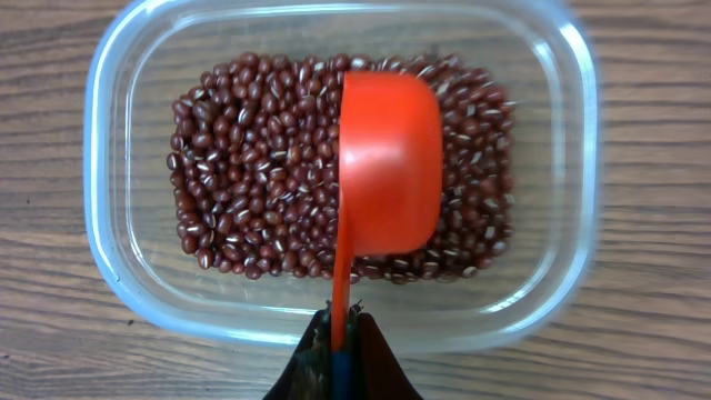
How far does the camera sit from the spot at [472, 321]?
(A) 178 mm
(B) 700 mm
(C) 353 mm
(A) 178 mm
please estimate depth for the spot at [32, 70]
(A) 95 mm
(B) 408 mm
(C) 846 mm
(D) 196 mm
(D) 196 mm
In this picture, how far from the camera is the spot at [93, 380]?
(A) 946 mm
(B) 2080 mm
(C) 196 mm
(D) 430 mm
(C) 196 mm
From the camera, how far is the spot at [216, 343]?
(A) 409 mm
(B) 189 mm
(B) 189 mm
